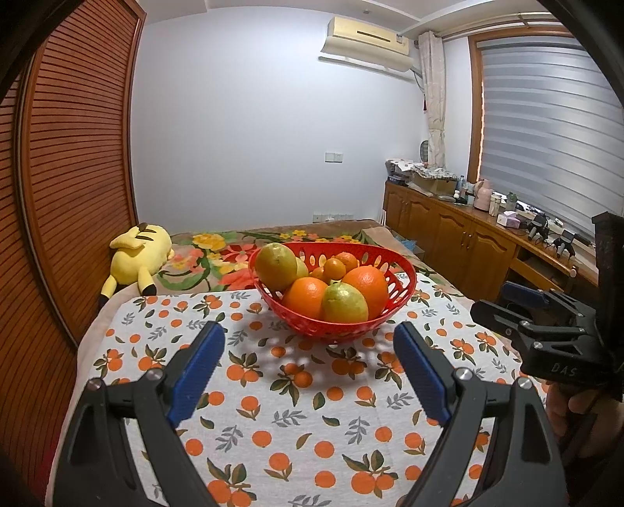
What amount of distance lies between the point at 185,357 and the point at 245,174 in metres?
2.135

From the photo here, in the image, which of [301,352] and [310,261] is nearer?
[301,352]

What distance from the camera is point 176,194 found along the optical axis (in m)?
1.884

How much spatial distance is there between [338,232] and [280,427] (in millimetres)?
1377

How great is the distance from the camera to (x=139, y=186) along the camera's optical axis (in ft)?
5.664

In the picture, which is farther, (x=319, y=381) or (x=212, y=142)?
(x=212, y=142)

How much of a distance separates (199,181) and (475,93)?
2596 mm

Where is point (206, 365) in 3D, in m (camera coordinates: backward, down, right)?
(-0.091, 0.046, -0.046)

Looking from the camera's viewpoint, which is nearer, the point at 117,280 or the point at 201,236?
the point at 117,280

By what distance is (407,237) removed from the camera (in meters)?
2.096

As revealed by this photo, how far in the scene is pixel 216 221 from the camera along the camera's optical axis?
83.28 inches

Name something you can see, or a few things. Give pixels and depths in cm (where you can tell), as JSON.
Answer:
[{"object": "red perforated plastic fruit basket", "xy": [402, 300]}, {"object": "yellow plush toy", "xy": [137, 254], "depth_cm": 77.3}]

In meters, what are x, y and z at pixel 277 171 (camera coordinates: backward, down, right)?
(-2.054, -0.797, -0.299)

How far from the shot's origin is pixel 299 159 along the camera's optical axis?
2.058 m

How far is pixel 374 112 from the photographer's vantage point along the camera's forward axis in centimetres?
198.3

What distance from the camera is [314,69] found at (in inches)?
65.42

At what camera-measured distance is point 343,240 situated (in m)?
1.435

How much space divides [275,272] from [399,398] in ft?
0.785
